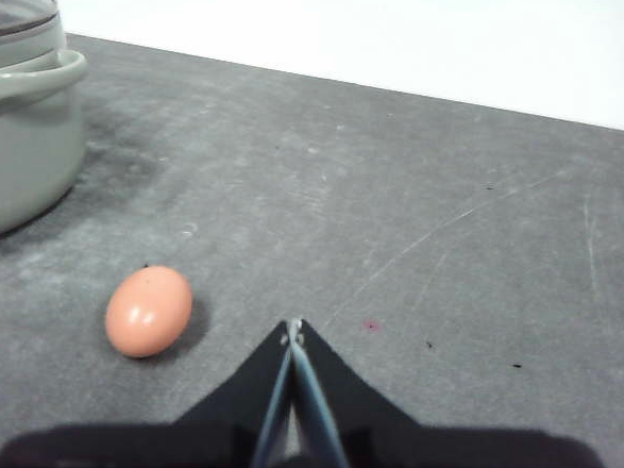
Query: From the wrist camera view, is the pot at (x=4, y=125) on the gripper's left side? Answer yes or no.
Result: yes
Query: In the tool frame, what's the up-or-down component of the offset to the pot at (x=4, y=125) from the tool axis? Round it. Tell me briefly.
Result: Roughly 3 cm up.
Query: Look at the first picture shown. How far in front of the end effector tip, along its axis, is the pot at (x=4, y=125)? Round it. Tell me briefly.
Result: Estimated 18 cm.
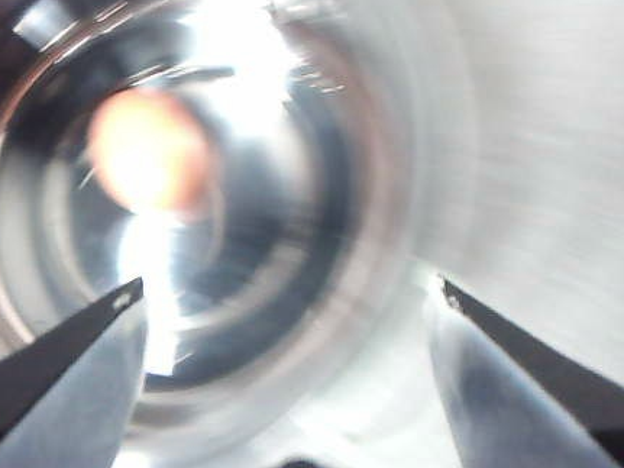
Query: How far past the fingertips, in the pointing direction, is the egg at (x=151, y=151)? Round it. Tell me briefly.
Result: 14 cm ahead.
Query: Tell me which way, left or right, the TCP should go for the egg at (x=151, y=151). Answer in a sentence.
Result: I'd say left.
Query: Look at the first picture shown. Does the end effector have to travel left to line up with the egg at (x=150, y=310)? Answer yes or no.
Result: yes
